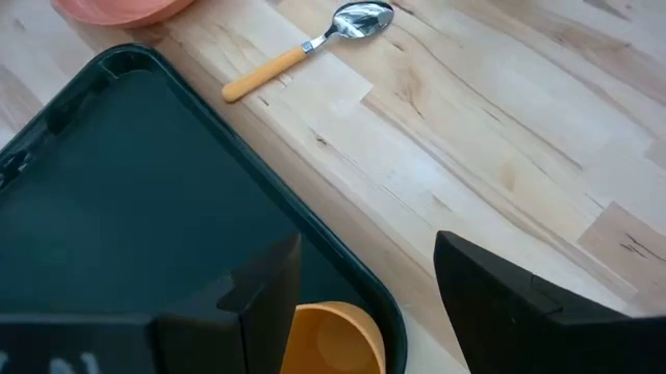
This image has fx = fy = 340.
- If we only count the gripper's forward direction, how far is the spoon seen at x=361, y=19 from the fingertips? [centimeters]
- The spoon seen at x=361, y=19 is 27.8 centimeters ahead.
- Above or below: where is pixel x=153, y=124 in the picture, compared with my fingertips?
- In the picture, pixel x=153, y=124 is above the fingertips.
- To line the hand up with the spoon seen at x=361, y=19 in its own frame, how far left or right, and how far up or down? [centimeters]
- It's 1.6 centimeters right and 9.6 centimeters up.
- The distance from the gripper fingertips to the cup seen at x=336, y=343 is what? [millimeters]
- About 200 millimeters from the cup seen at x=336, y=343.
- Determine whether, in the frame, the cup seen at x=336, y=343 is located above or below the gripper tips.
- In the frame, the cup seen at x=336, y=343 is below the gripper tips.
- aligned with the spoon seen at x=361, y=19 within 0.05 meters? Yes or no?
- No
